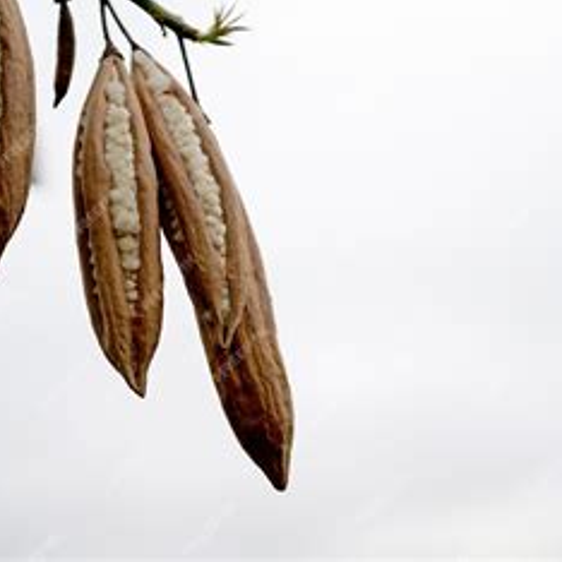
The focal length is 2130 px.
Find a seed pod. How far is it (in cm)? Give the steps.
Position in the image: (219, 272)
Opposite edges: (142, 51), (282, 488)
Span in pixels = sqrt((282 - 142)^2 + (488 - 51)^2) = 459 px
True span: about 17.1 cm
Distance = focal length * true span / span in pixels = 2130 * 17.1 / 459 = 79.4 cm
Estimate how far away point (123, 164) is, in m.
0.79
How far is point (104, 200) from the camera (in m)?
0.79
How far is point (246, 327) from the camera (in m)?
0.79
